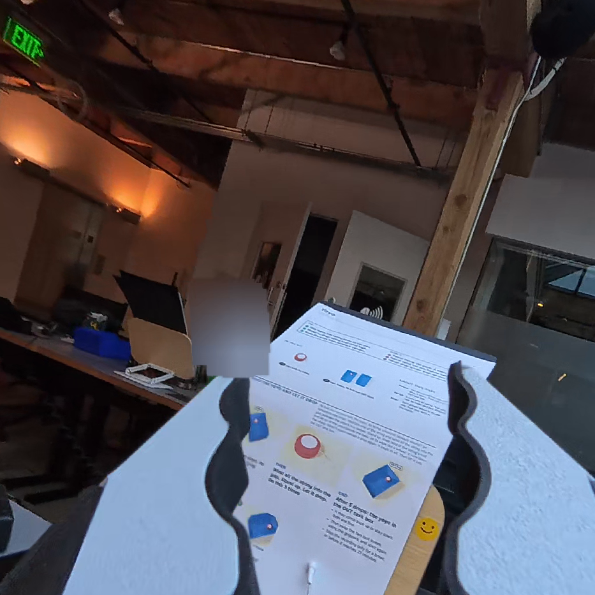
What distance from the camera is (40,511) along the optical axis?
7.980 feet

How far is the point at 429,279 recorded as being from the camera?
9.594 ft

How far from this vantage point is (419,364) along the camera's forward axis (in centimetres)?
66.1

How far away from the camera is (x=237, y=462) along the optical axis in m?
0.10

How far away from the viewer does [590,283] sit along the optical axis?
12.572 feet

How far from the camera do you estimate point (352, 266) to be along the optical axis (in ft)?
15.87

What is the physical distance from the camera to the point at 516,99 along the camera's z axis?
298.1 centimetres
